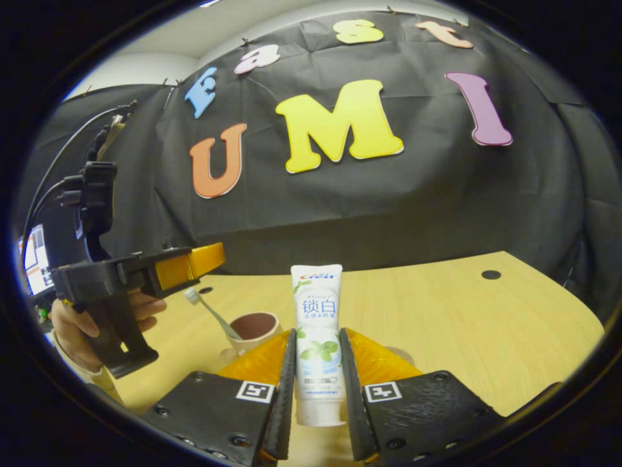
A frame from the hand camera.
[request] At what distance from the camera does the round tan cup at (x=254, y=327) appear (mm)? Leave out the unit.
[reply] 266
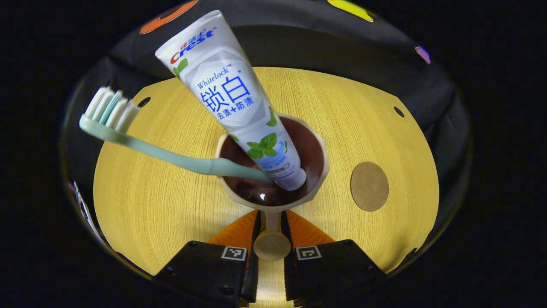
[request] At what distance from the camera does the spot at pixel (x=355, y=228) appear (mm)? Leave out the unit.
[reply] 154
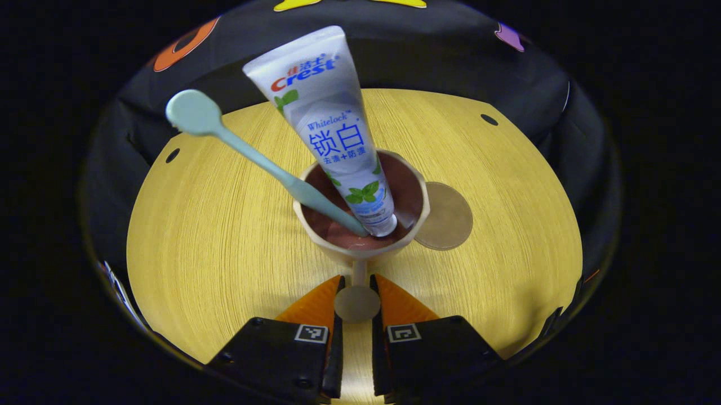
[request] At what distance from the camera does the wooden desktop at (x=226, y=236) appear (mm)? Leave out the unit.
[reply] 190
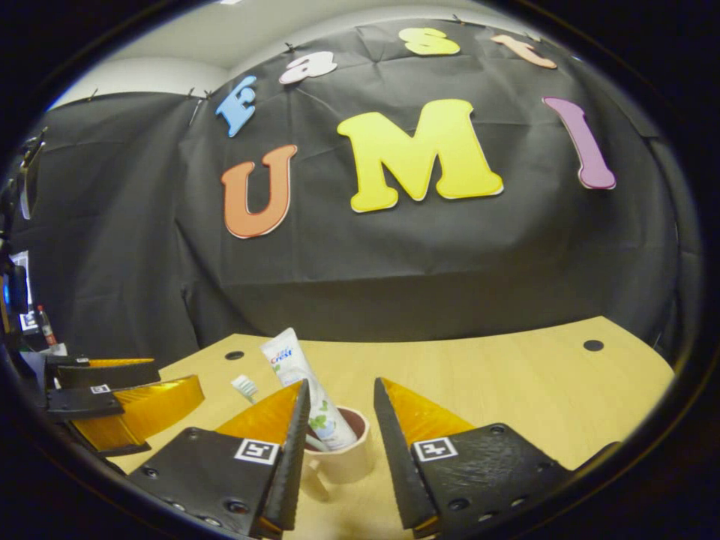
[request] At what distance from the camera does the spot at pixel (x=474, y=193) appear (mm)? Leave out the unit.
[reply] 459
